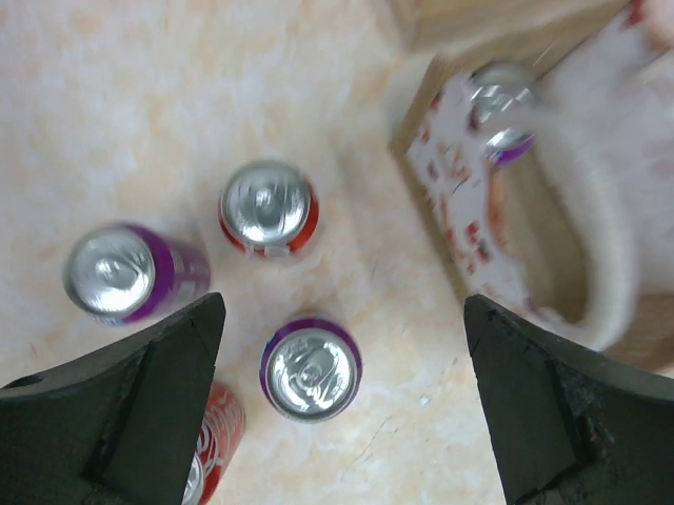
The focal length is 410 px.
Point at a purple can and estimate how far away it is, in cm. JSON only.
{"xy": [127, 274], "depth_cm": 24.2}
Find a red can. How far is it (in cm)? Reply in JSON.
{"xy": [268, 210], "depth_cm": 24.9}
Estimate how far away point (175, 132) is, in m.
0.367
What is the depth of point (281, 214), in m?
0.250
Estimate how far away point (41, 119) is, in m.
0.362
